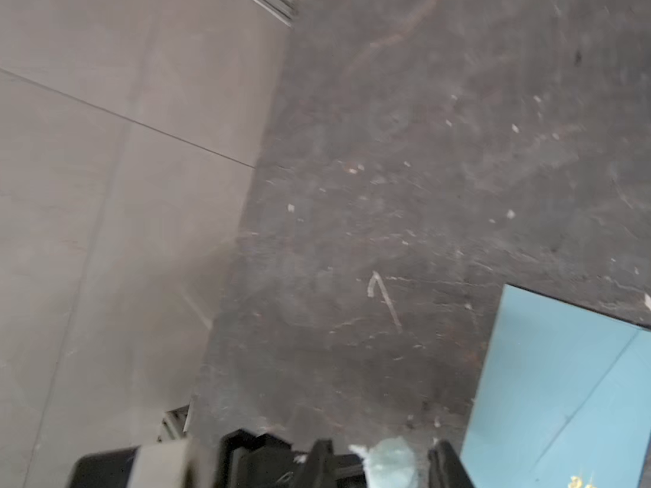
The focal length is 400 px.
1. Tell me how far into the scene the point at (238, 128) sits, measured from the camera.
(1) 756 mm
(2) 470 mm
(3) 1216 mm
(1) 756 mm
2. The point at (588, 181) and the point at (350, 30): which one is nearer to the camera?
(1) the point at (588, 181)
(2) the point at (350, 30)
(1) the point at (588, 181)
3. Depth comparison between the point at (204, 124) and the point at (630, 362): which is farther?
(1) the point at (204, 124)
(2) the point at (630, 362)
(1) the point at (204, 124)
